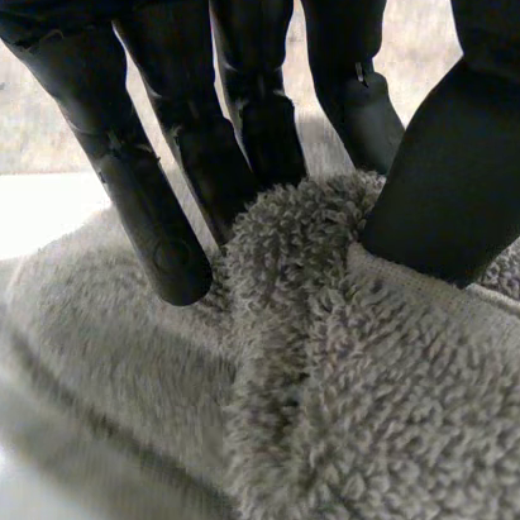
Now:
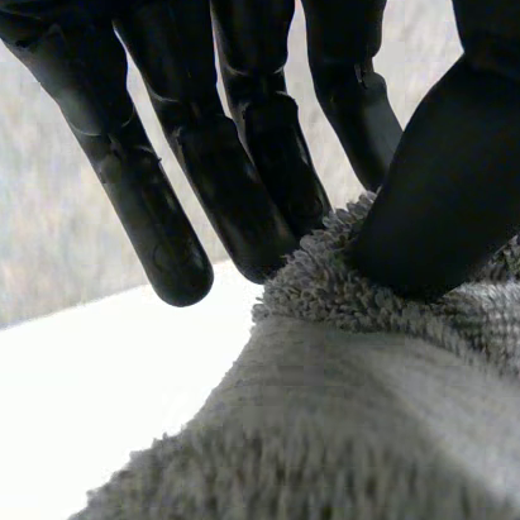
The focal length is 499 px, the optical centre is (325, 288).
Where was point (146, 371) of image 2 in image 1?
[10, 236]
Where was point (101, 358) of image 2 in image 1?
out of view
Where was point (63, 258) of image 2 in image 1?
out of view
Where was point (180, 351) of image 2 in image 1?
[58, 227]
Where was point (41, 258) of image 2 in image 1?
out of view
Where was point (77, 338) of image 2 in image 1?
out of view
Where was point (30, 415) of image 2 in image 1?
out of view
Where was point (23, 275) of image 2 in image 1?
out of view
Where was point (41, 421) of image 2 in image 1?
out of view
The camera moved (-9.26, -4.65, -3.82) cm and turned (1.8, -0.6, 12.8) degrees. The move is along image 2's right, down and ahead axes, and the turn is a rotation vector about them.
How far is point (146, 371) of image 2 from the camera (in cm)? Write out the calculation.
Match in image 1: (10, 236)
Lens distortion: small
Corrected for the turn = (10, 236) rotated by (-1.8, 0.6, -12.8) degrees = (15, 322)
Shift in x = 15 − 146 = -131 px
Pixels from centre = 15 − 325 = -310 px
Depth = (focal length × move right − pixels from centre × move ahead) ÷ shift = (499 × (-9.26) − (-310) × (-3.82)) ÷ (-131) = (-4620.74 − 1184.2) ÷ (-131) = -5804.94 ÷ (-131) = 44.3 cm
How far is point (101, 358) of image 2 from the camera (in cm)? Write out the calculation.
Match in image 1: out of view, so can't triangulate
Depth ≈ 47.7 cm
